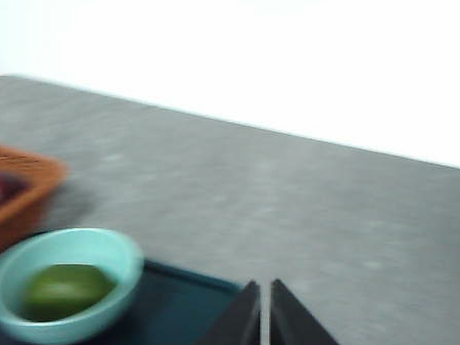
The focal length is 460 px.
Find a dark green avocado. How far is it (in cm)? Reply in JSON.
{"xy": [67, 289], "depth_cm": 39.5}
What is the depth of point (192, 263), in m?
0.499
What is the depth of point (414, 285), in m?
0.489
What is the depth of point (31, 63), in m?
0.897
